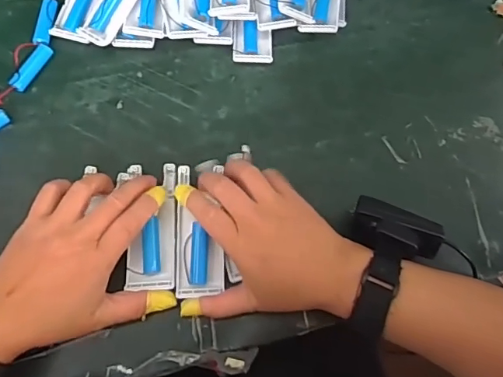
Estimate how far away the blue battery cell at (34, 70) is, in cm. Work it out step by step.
Edge pixels: (48, 45), (15, 90)
Physical size: about 5.4 cm
Size in pixels = sqrt((48 - 15)^2 + (90 - 45)^2) = 56 px
Focal length: about 460 px
Depth = focal length * physical size / size in pixels = 460 * 5.4 / 56 = 44.4 cm
